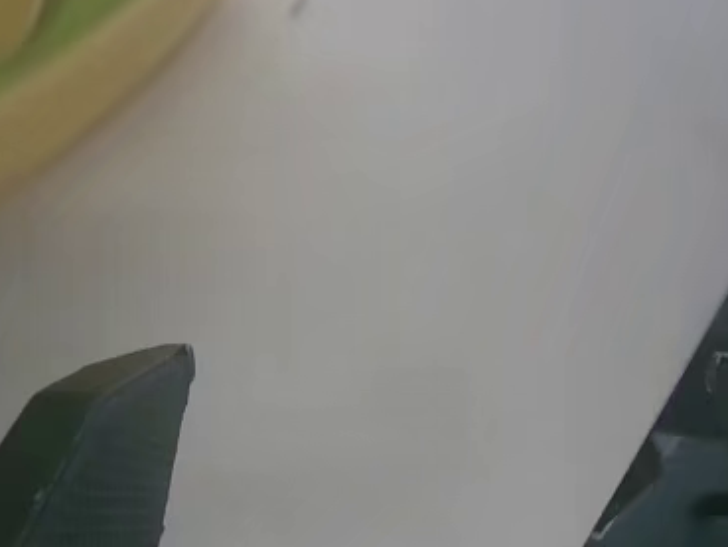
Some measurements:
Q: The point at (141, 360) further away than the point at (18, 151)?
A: No
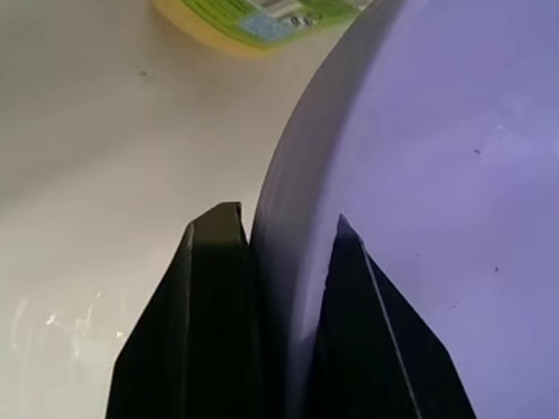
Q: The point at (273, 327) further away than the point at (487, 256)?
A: No
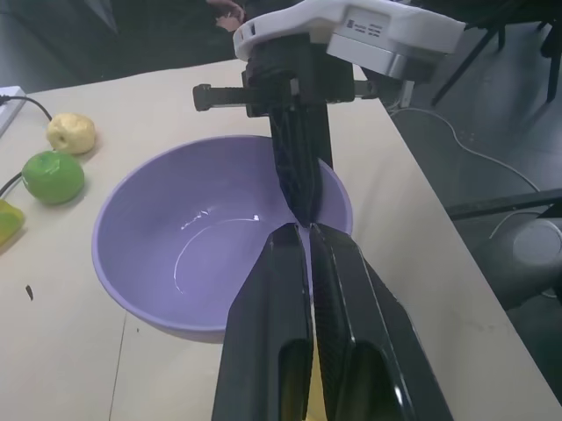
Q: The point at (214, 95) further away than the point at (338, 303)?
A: Yes
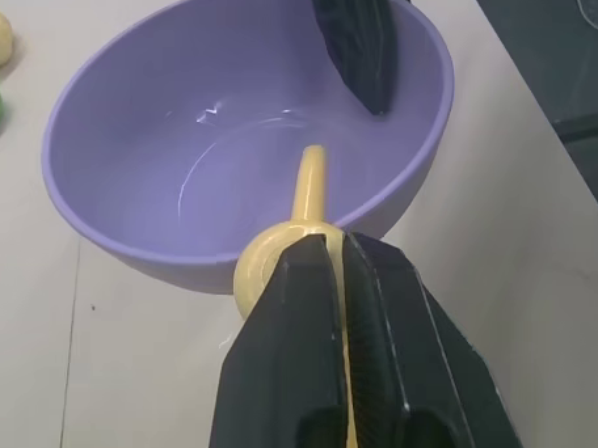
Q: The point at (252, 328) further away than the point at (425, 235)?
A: No
